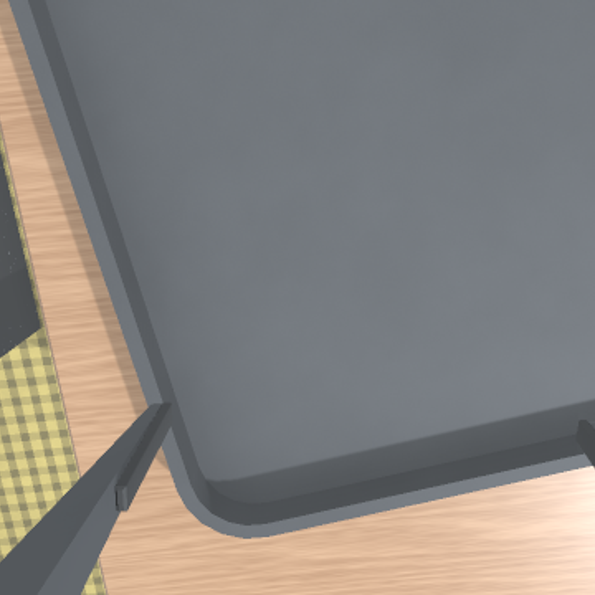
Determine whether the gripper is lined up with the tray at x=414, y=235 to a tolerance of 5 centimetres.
yes
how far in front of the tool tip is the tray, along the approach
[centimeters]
13.3
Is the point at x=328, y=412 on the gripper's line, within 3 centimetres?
no
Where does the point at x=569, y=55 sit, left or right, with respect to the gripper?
right
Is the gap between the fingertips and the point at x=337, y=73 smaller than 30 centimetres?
yes
